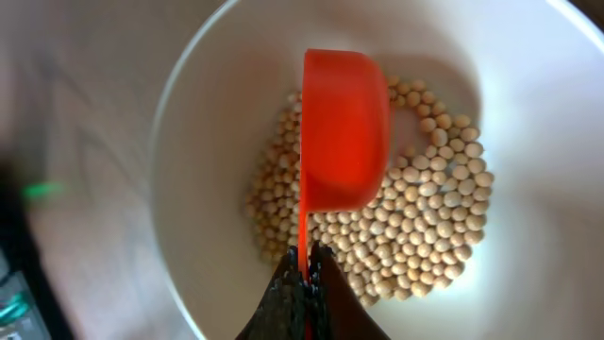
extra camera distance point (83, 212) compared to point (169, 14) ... 7.5 centimetres.
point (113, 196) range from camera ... 30.4 centimetres.
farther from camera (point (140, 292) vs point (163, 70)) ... Point (140, 292).
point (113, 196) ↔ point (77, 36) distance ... 16.3 centimetres.
